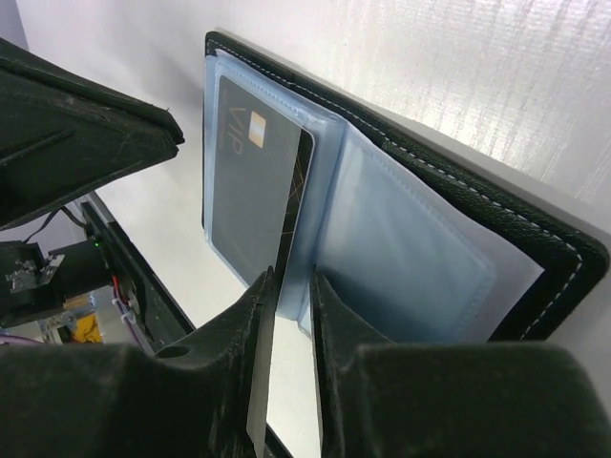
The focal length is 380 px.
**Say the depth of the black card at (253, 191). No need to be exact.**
0.15 m

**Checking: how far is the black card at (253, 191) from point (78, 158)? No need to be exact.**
0.07 m

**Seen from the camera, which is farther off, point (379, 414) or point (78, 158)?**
point (78, 158)

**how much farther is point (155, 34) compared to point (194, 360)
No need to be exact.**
0.13 m

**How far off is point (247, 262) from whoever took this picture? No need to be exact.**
0.17 m

